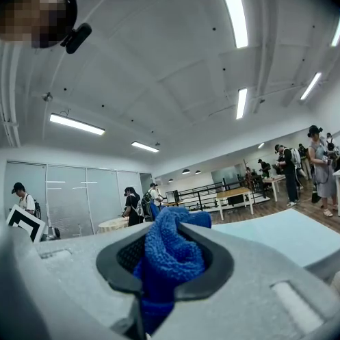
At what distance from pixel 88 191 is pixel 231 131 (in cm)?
544.0

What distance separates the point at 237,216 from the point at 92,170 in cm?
460.6

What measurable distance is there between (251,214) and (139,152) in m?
4.90

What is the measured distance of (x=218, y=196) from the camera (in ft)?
9.93

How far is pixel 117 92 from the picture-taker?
202.0 centimetres

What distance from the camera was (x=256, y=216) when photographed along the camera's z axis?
2.14m

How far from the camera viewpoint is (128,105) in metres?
2.49

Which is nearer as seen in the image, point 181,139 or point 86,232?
point 86,232

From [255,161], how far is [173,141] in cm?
487.7

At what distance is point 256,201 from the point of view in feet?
10.04

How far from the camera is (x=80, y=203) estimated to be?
84.75 inches

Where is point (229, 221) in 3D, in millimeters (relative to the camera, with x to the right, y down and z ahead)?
(1678, 1439, 2500)

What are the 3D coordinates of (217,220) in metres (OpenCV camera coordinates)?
(1.467, 1.544, 2.809)

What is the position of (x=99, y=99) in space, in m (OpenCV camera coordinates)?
(-1.789, -1.791, 2.005)

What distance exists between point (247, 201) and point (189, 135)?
363.2 cm

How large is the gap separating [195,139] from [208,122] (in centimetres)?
93.2

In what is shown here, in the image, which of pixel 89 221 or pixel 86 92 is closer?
pixel 86 92

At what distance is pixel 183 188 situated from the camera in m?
6.74

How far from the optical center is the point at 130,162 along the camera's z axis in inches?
161.18

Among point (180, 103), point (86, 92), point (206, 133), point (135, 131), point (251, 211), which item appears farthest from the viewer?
point (206, 133)

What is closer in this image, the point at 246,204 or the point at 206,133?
the point at 246,204

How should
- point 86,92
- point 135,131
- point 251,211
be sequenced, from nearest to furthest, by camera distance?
point 86,92 → point 251,211 → point 135,131

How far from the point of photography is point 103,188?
2862 mm
